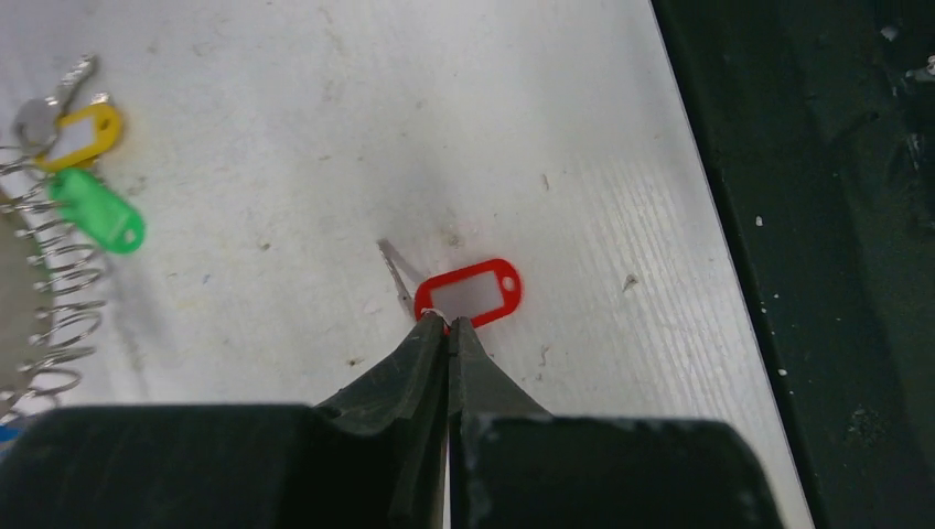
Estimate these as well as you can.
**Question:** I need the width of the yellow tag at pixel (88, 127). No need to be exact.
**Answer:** Roughly 23 mm

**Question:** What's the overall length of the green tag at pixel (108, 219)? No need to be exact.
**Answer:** Roughly 50 mm

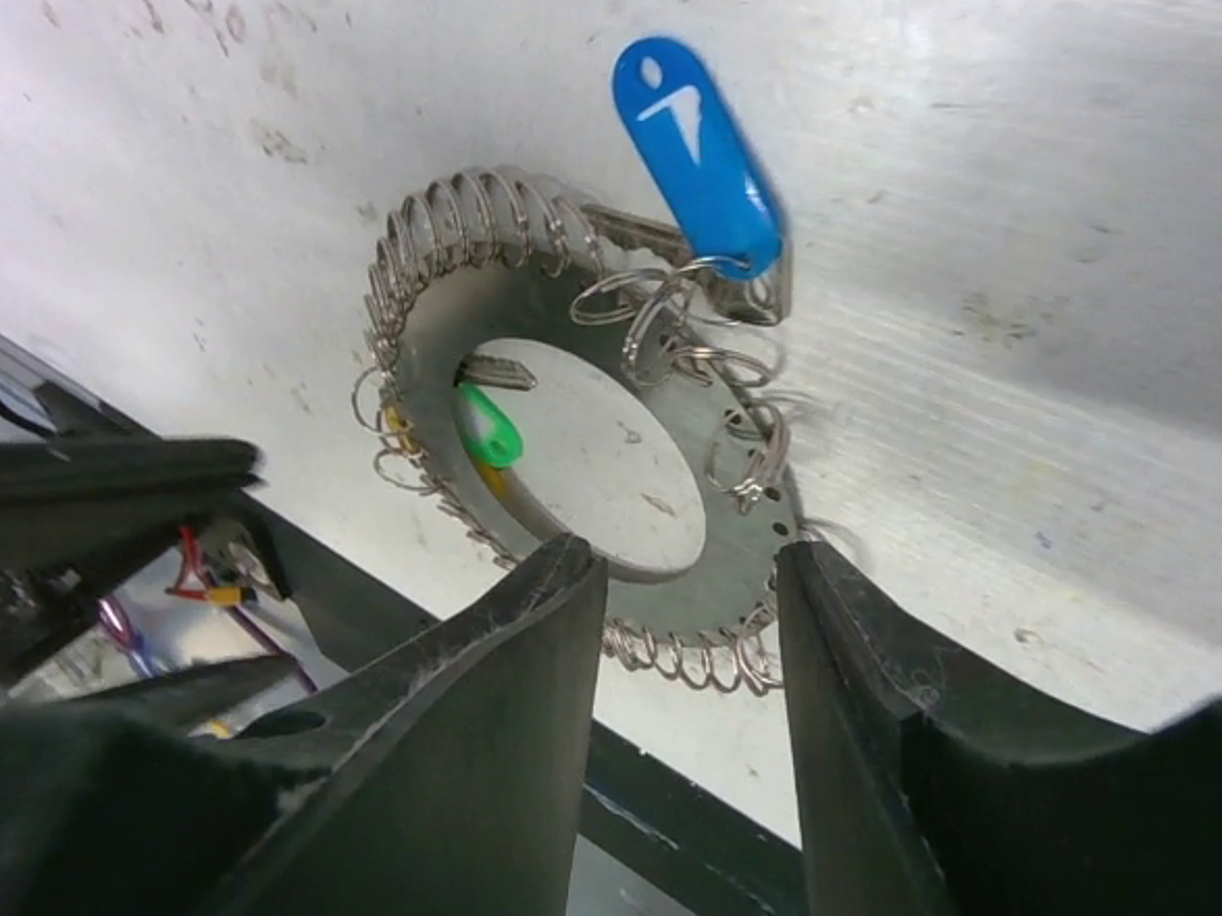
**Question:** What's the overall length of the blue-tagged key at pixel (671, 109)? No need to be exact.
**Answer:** Roughly 48 mm

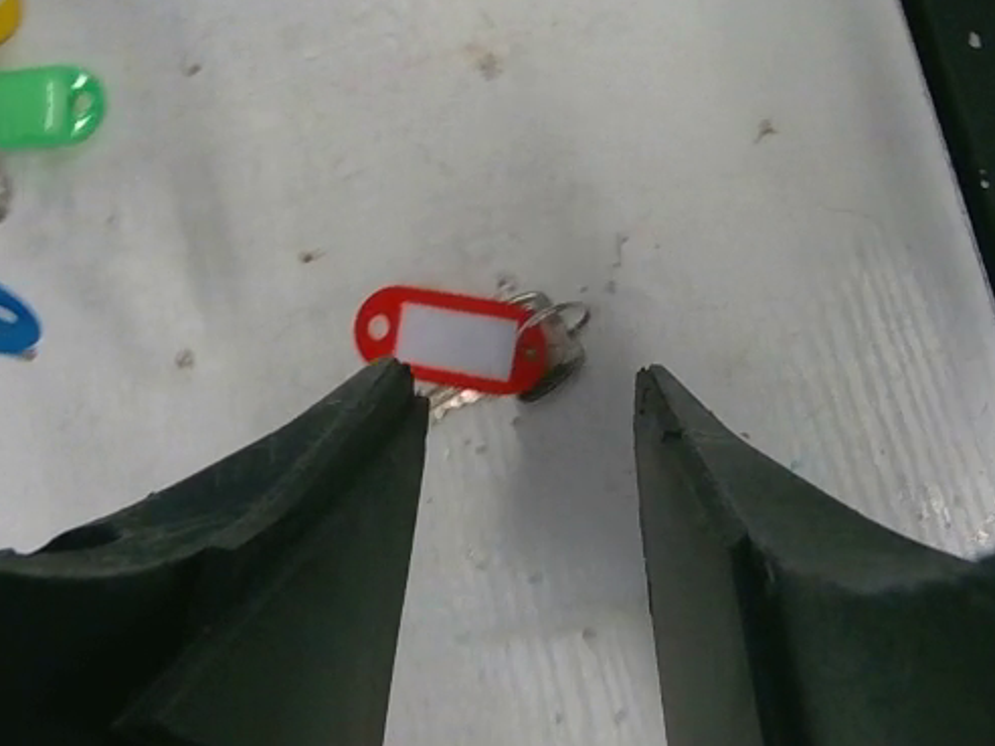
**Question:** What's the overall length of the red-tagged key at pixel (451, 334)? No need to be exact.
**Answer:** Roughly 49 mm

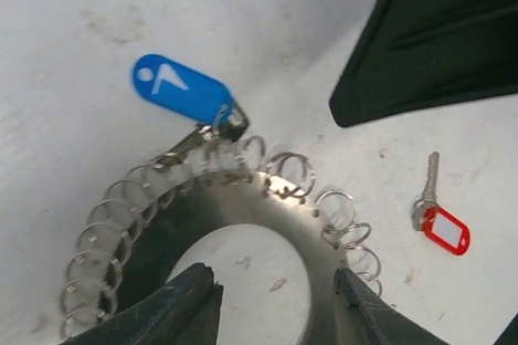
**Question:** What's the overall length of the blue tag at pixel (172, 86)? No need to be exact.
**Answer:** Roughly 48 mm

